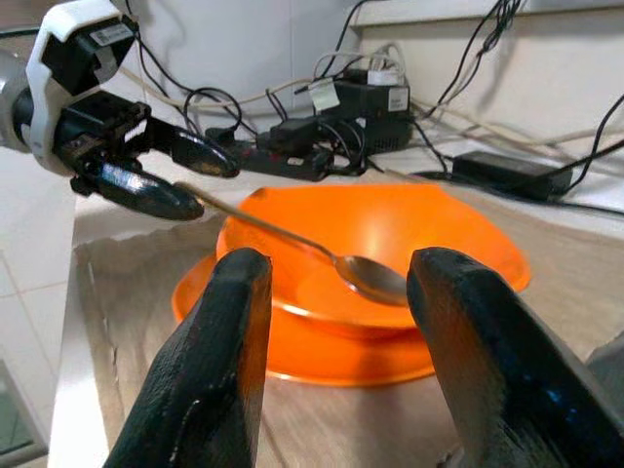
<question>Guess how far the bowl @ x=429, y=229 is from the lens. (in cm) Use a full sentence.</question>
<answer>The camera sees the bowl @ x=429, y=229 at a depth of 31.6 centimeters.</answer>
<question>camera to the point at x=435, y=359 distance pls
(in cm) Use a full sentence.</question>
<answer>Measured from the camera, the point at x=435, y=359 is 8.8 centimeters away.</answer>
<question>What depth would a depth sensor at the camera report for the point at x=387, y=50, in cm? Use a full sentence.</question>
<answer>The point at x=387, y=50 sits 77.1 centimeters from the camera.</answer>
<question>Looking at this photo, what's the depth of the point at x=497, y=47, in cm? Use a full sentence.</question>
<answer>Looking through the camera, the point at x=497, y=47 is about 54.9 centimeters away.</answer>
